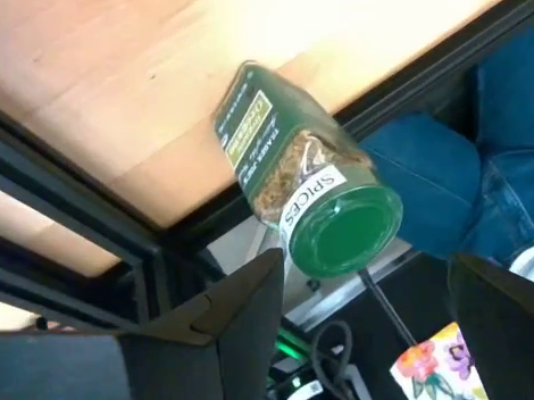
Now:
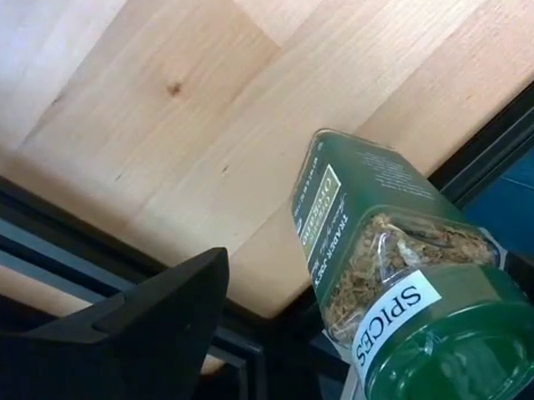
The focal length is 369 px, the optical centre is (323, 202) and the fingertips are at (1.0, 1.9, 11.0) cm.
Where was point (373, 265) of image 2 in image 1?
[297, 164]
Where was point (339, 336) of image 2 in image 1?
[264, 217]
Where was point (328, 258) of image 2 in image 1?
[259, 161]
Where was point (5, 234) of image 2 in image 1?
out of view
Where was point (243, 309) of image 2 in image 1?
[143, 215]
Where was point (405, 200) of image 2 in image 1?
[321, 124]
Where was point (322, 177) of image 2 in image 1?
[252, 100]
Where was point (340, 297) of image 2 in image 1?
[269, 188]
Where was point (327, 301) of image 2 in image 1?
[257, 192]
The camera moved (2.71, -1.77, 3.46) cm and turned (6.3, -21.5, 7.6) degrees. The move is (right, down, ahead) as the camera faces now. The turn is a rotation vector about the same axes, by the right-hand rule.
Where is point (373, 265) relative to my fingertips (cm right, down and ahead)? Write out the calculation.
Match in image 1: (297, 164)
Lens distortion: small
Without the rotation = (297, 164) rotated by (-6.3, 21.5, -7.6) degrees = (436, 199)
Parallax in y = 199 - 265 = -66 px
Pixels from centre = 199 - 202 = -3 px
Depth = (focal length × move down - pixels from centre × move ahead) / parallax = (369 × (-1.77) - (-3) × 3.46) / (-66) = (-653.13 - (-10.38)) / (-66) = -642.75 / (-66) = 9.7 cm
Right of the camera = (x - centre x) × depth / focal length = (373 - 323) × 9.7 / 369 = 1.3 cm
Down from the camera = (y - centre y) × depth / focal length = (265 - 202) × 9.7 / 369 = 1.7 cm
From the fingertips = (right, down, depth) - fingertips = (1.3, 1.7, 9.7) - (1.0, 1.9, 11.0) = (0.3, -0.2, -1.3) cm
Is that point where the fingertips would close? yes
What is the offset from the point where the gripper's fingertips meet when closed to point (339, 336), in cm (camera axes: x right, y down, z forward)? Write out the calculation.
Match in image 1: (264, 217)
Lens distortion: small
Without the rotation = (264, 217) rotated by (-6.3, 21.5, -7.6) degrees = (409, 257)
Parallax in y = 257 - 336 = -79 px
Pixels from centre = 257 - 202 = 55 px
Depth = (focal length × move down - pixels from centre × move ahead) / parallax = (369 × (-1.77) - 55 × 3.46) / (-79) = (-653.13 - 190.3) / (-79) = -843.43 / (-79) = 10.7 cm
Right of the camera = (x - centre x) × depth / focal length = (339 - 323) × 10.7 / 369 = 0.5 cm
Down from the camera = (y - centre y) × depth / focal length = (336 - 202) × 10.7 / 369 = 3.9 cm
From the fingertips = (right, down, depth) - fingertips = (0.5, 3.9, 10.7) - (1.0, 1.9, 11.0) = (-0.5, 2.0, -0.3) cm
Is that point where the fingertips would close? maybe
